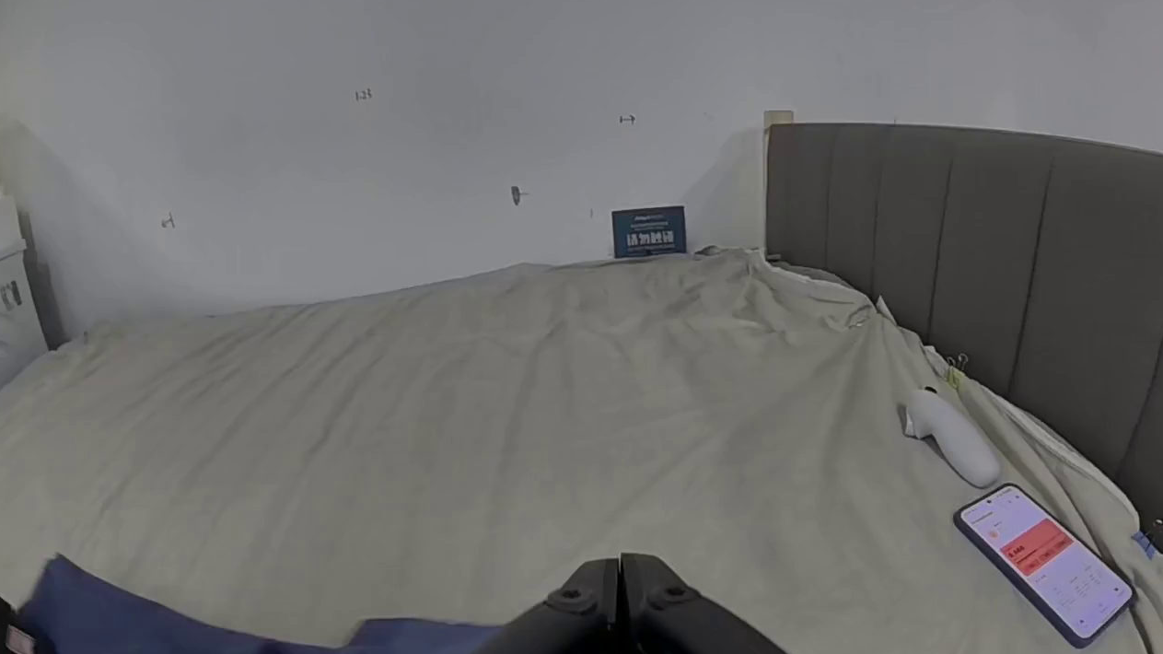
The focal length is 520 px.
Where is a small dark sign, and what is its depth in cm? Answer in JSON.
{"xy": [644, 232], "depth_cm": 124.7}
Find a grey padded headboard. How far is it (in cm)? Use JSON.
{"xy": [1049, 242], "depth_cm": 39.1}
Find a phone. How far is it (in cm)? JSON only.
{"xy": [994, 522], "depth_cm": 34.7}
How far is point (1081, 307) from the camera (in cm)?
35.8
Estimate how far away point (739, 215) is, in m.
1.267
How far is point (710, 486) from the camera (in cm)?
44.1
